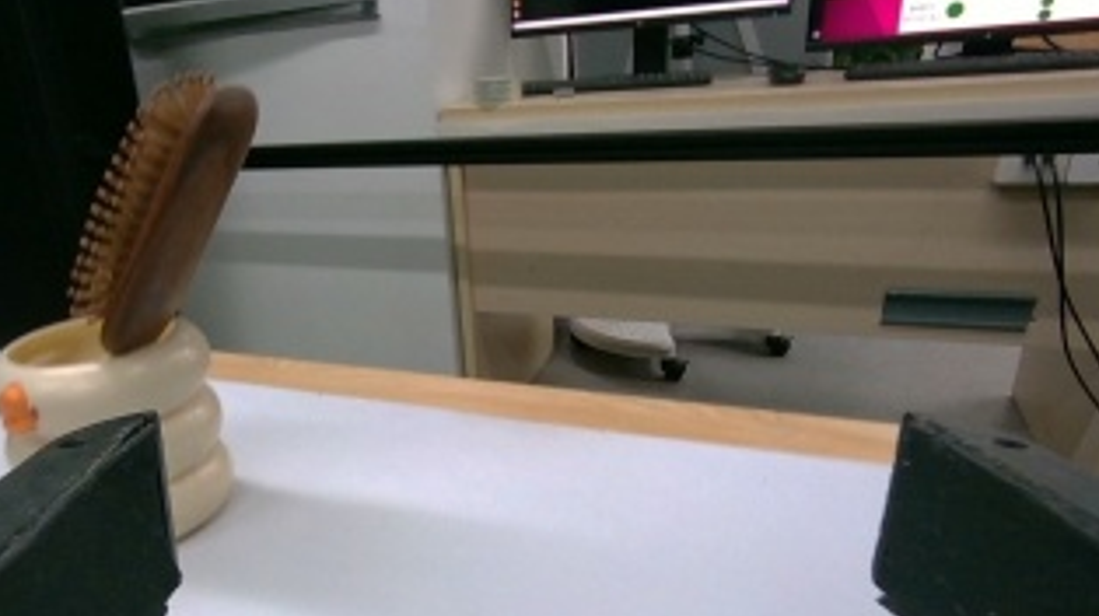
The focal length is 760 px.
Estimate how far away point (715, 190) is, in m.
1.355
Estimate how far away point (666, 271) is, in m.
1.452
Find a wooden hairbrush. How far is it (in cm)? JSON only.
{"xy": [190, 134], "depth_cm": 29.2}
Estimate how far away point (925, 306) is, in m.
1.288
